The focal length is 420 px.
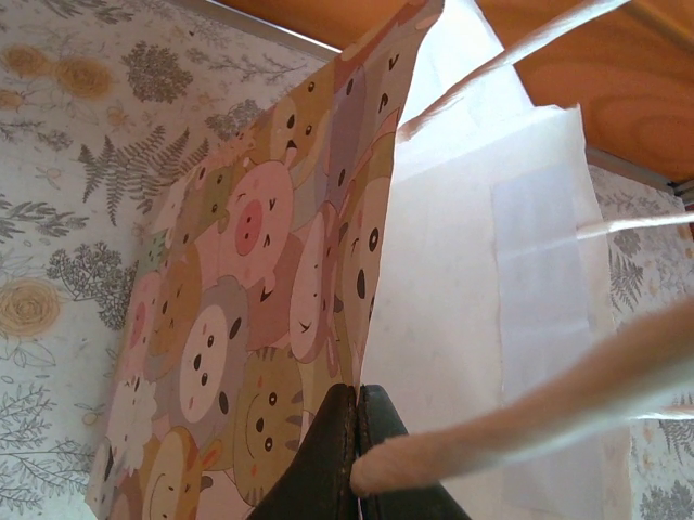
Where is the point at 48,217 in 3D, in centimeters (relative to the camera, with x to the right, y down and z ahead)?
(-22.2, -3.1, 31.1)

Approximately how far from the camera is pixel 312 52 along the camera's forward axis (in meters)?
0.477

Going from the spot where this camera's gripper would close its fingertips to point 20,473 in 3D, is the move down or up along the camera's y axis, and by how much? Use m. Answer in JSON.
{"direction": "down", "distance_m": 0.103}

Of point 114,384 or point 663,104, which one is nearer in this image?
point 114,384

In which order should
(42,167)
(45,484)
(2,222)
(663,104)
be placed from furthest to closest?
(663,104)
(42,167)
(2,222)
(45,484)

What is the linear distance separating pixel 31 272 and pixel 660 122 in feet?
2.759

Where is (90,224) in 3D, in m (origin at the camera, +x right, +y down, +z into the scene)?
(-0.198, -0.026, 0.323)

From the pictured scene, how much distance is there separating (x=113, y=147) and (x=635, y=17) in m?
0.576

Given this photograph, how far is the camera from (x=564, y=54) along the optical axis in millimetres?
535

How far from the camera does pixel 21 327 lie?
0.937ft

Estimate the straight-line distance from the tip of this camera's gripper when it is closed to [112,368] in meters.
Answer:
0.274

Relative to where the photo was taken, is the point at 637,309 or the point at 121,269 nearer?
the point at 121,269

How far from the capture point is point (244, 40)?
0.436 m

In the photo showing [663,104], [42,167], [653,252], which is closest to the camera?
[42,167]

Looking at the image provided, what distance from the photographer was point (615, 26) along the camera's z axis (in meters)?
0.496

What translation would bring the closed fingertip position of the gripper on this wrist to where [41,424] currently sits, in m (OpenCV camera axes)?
(-0.204, 0.076, 0.181)

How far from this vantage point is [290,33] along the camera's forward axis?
471 mm

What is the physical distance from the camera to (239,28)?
0.441m

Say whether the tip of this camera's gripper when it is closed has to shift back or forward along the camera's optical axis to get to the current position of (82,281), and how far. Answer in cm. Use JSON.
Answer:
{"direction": "forward", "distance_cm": 21.5}

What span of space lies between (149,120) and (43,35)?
102mm

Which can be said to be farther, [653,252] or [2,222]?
[653,252]

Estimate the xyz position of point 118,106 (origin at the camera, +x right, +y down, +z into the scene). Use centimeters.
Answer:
(-19.5, -13.0, 35.7)

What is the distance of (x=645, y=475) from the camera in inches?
21.00

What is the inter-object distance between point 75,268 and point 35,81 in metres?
0.156

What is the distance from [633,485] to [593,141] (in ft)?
1.706

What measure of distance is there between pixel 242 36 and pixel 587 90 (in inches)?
18.81

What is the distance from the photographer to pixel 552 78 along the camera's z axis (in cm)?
57.2
